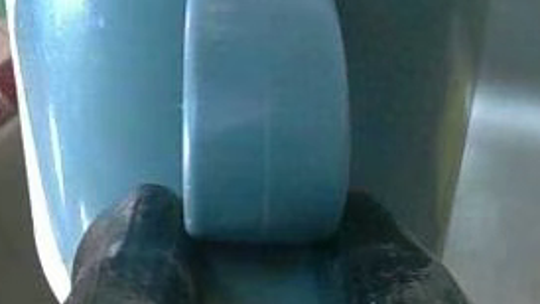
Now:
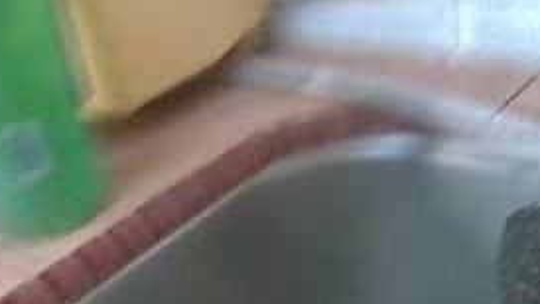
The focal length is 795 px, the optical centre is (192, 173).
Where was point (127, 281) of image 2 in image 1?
hidden
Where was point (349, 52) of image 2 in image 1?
out of view
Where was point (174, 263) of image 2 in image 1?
hidden
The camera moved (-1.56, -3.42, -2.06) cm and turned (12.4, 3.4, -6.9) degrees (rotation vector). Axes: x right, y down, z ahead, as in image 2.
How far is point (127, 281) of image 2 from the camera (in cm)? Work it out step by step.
Same point in image 1: hidden, so can't triangulate
Depth ≈ 35.6 cm
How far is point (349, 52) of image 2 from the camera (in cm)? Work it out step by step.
Same point in image 1: out of view, so can't triangulate
Depth ≈ 49.1 cm
